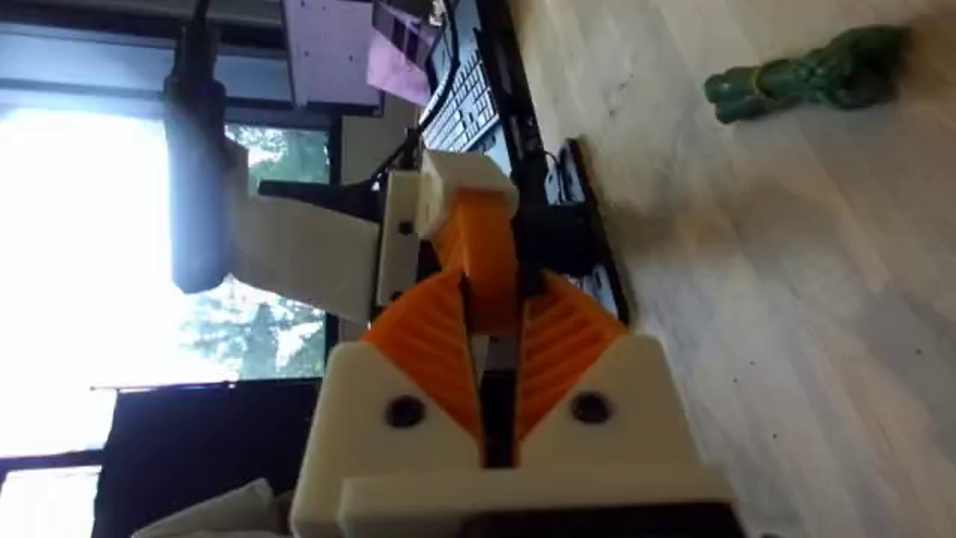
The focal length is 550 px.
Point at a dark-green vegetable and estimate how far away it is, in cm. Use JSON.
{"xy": [808, 75], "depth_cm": 23.6}
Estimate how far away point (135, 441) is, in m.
1.459
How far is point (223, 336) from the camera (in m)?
2.660
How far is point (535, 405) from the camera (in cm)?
14.5
